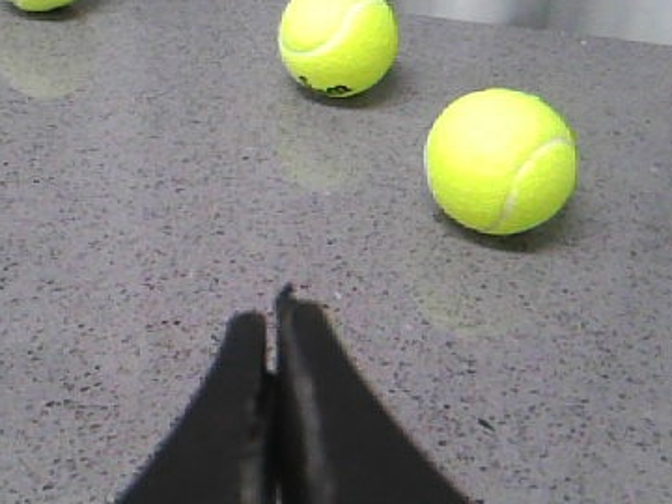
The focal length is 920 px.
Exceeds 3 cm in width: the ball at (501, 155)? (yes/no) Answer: Yes.
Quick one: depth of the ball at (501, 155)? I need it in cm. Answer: 39.5 cm.
